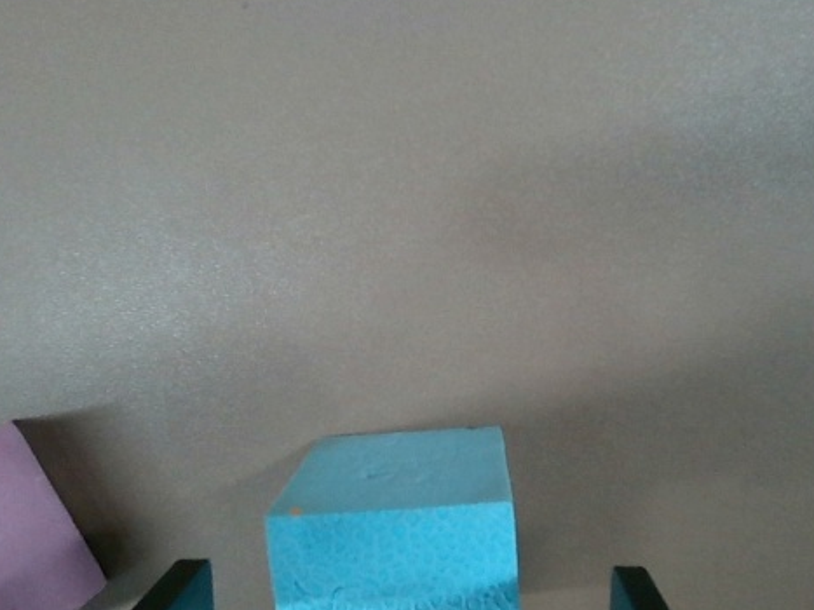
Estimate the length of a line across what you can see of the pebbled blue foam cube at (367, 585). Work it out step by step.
Real size ~ 5.8 cm
Endpoints: (274, 592), (516, 575)
Apparent size = sqrt((516 - 274)**2 + (592 - 575)**2) = 243 px
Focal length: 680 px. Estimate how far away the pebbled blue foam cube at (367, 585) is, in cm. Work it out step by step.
Depth = focal length * real size / apparent size = 680 * 5.8 / 243 = 16.2 cm
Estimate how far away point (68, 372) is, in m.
0.219
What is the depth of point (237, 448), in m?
0.221
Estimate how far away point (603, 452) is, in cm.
21.6
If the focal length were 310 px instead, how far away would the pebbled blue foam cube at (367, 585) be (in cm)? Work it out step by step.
Depth = focal length * real size / apparent size = 310 * 5.8 / 243 = 7.4 cm
